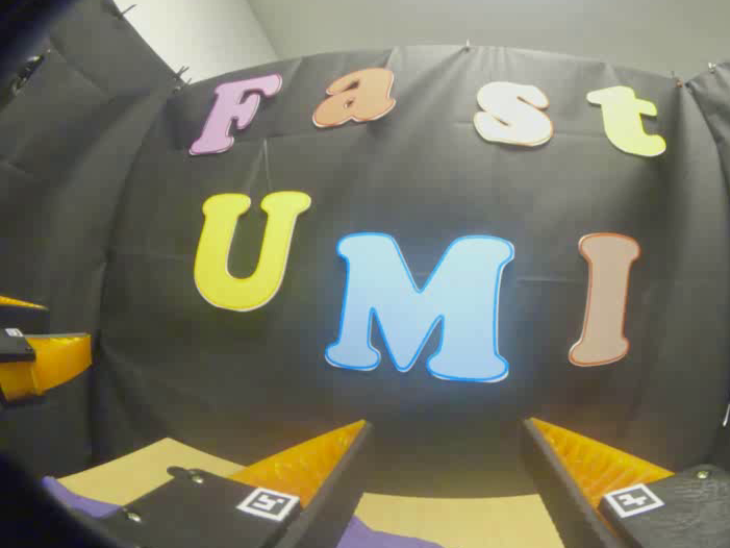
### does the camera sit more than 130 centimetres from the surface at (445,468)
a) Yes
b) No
b

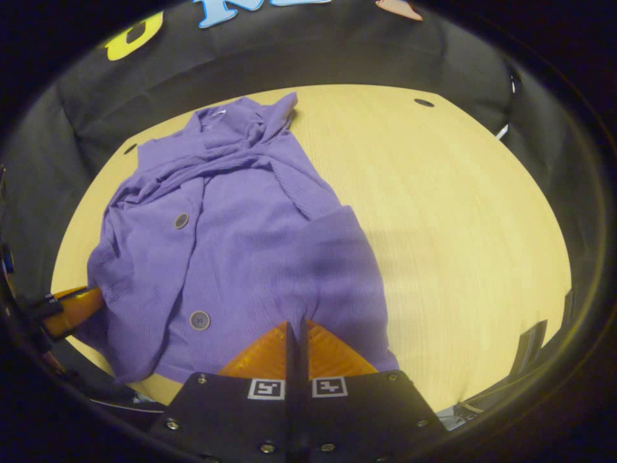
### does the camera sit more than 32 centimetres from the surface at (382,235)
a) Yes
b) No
b

